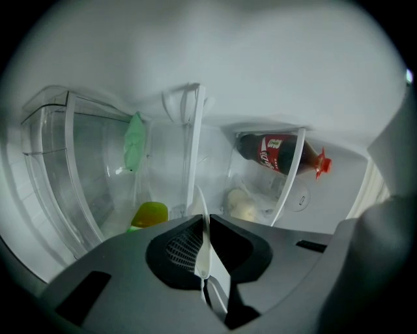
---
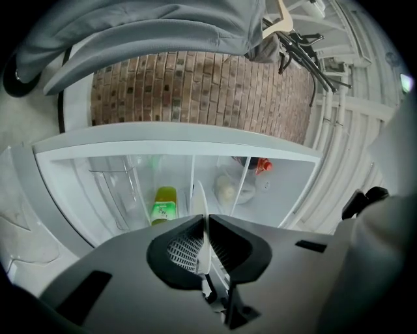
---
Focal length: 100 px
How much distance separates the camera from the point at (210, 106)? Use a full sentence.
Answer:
In camera coordinates, the point at (210, 106) has a depth of 58.1 centimeters.
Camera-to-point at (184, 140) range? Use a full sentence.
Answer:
The distance from the camera to the point at (184, 140) is 10.9 centimeters.
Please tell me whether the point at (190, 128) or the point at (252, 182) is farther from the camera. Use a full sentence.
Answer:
Checking the point at (190, 128) against the point at (252, 182), the farther from the camera turns out to be the point at (252, 182).
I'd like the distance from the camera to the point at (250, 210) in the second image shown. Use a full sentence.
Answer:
The distance between the lens and the point at (250, 210) in the second image shown is 54.5 centimeters.
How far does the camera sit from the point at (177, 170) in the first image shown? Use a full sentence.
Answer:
The point at (177, 170) in the first image shown appears at a camera distance of 37.9 centimeters.
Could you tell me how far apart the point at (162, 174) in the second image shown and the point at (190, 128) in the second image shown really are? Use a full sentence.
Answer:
The direct distance between the point at (162, 174) in the second image shown and the point at (190, 128) in the second image shown works out to 51.7 centimeters.
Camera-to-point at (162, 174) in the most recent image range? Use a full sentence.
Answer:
The range from the camera to the point at (162, 174) in the most recent image is 55.3 centimeters.
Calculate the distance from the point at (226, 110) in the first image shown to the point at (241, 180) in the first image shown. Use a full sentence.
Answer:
Between the point at (226, 110) in the first image shown and the point at (241, 180) in the first image shown, the distance is 34.9 centimeters.
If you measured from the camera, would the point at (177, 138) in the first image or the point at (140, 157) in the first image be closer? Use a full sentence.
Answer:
In the depth comparison of the point at (177, 138) in the first image and the point at (140, 157) in the first image, the closer one is the point at (140, 157) in the first image.
